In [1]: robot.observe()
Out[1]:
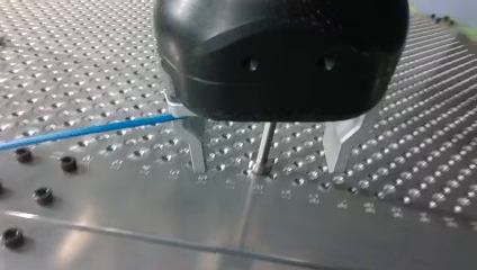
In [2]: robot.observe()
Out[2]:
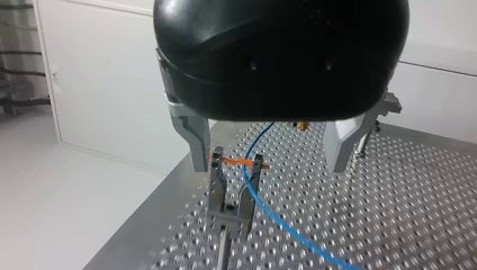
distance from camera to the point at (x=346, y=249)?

about 38.8 cm

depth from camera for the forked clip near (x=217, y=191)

about 22.4 cm

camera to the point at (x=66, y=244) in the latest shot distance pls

about 121.5 cm

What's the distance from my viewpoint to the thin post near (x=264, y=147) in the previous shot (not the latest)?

about 24.6 cm

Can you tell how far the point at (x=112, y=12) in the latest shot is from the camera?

about 128.7 cm

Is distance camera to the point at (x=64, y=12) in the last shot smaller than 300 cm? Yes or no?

yes

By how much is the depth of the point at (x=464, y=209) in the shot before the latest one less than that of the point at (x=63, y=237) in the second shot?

98.1 cm

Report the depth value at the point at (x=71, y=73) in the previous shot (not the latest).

about 32.3 cm

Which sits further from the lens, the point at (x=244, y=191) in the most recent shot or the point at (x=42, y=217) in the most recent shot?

the point at (x=42, y=217) in the most recent shot

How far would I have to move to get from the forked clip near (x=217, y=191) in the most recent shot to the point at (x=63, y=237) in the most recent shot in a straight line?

about 123.1 cm

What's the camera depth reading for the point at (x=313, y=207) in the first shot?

about 23.4 cm

